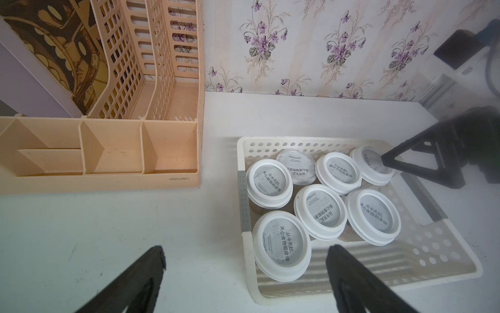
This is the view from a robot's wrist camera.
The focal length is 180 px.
<question>Relative to the gripper, how far over to the left or right is the foil-topped cup seen at <296, 166> (cm)?</question>
<answer>right 8.5</answer>
<question>Distance from the jaw tips to the foil-topped cup seen at <296, 166> along the approach axis (cm)? Number only.</question>
<answer>19.7</answer>
